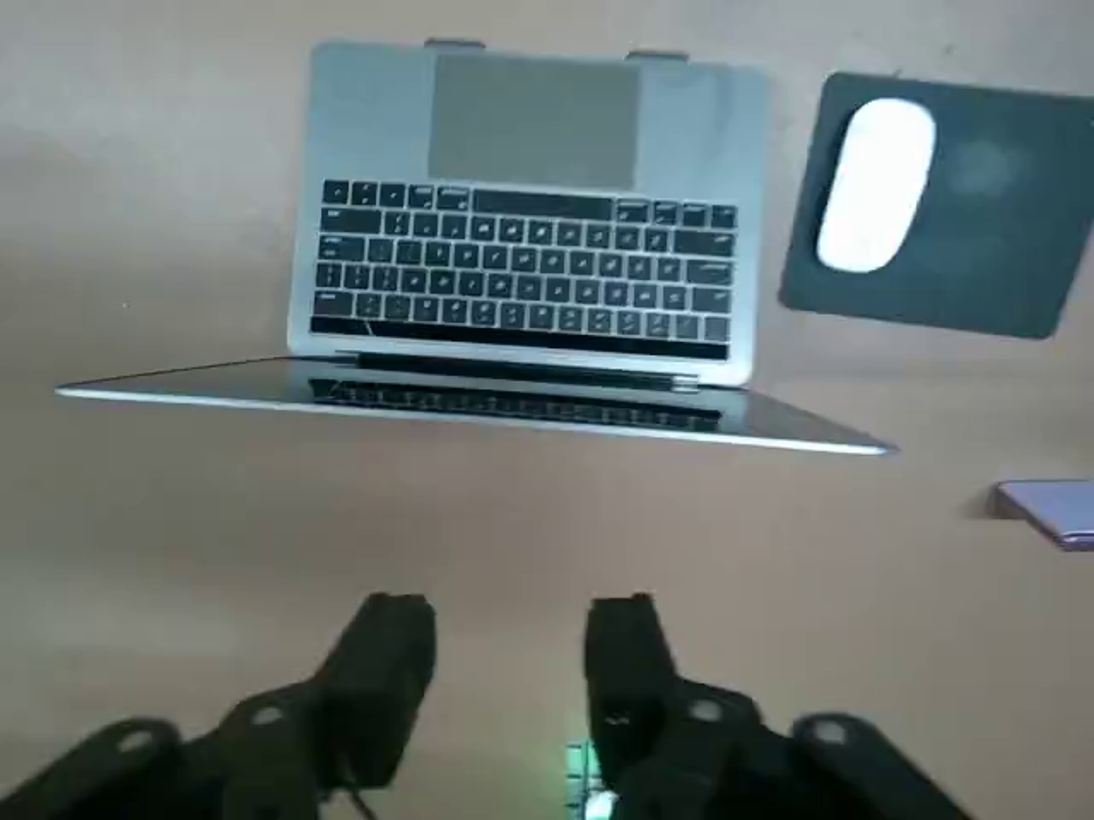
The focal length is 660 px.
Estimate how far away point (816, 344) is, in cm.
51.4
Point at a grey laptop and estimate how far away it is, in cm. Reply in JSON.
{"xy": [530, 240], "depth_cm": 44.4}
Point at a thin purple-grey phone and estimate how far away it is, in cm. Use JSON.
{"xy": [1053, 509], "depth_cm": 49.6}
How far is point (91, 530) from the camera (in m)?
0.60
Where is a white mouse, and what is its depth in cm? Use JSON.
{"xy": [874, 159], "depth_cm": 45.2}
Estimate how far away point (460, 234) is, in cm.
44.5
